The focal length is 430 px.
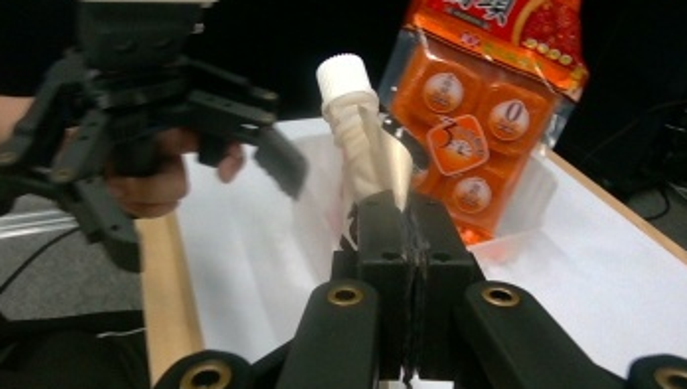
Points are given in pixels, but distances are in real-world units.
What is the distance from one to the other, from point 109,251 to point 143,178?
0.311 feet

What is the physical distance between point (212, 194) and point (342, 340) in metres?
0.43

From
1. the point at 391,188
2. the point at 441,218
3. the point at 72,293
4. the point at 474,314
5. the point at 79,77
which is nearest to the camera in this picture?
the point at 474,314

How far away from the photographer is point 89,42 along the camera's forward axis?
21.3cm

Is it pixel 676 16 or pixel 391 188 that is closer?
pixel 391 188

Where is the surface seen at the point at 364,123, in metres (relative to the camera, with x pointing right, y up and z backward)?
(0.007, 0.024, -0.145)

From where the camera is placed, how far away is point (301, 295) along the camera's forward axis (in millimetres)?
376

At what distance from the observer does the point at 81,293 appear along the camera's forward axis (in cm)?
110.8

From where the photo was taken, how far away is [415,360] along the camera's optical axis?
83 millimetres

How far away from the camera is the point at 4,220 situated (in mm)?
1277

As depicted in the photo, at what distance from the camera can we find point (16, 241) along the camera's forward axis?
3.992ft

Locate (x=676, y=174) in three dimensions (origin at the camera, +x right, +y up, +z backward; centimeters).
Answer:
(139.5, 8.3, -175.5)

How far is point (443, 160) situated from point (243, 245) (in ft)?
0.69

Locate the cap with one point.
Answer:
(344, 74)

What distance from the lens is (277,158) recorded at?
0.25 m

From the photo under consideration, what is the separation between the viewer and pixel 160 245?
1.405 ft

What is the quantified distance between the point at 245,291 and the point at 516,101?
0.990 ft

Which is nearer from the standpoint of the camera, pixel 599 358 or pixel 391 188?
pixel 391 188
